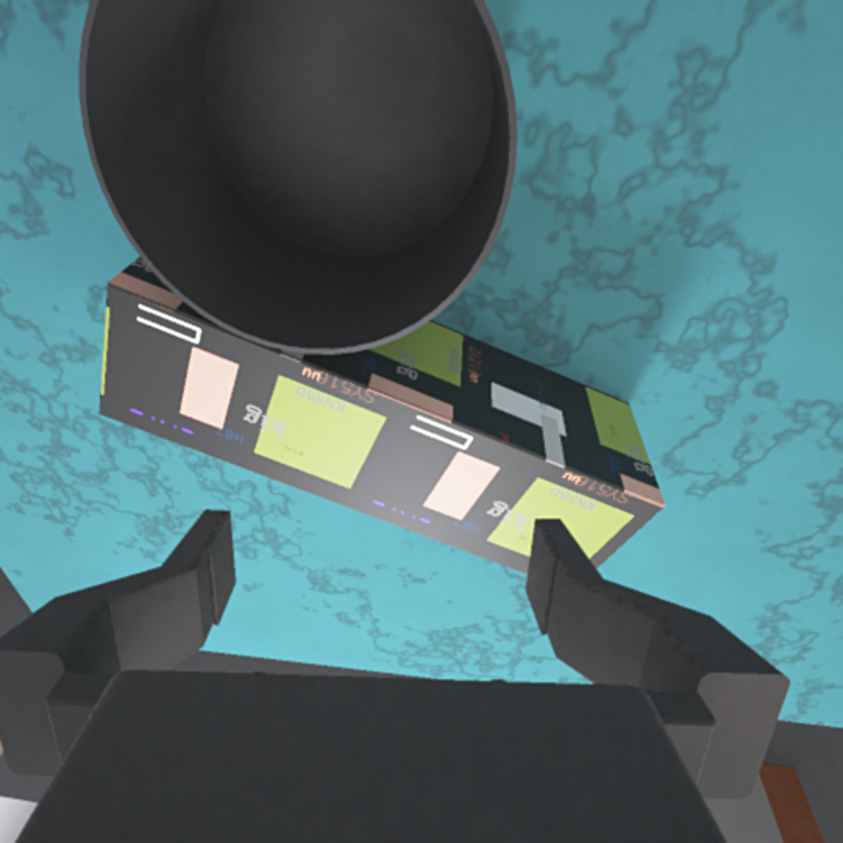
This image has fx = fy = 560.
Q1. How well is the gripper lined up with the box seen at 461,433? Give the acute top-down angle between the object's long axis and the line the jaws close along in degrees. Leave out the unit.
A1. 20

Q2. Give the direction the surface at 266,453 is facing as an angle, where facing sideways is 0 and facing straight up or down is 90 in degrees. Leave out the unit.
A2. 90

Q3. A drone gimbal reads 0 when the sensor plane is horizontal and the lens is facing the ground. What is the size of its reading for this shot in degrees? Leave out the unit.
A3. 38

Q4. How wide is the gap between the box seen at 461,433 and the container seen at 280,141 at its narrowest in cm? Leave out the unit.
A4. 0.5

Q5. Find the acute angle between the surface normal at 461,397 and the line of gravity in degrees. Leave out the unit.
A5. 90

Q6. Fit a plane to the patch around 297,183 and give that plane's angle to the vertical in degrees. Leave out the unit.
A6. 90

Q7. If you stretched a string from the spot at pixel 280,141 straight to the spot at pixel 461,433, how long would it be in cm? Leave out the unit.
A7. 12.0

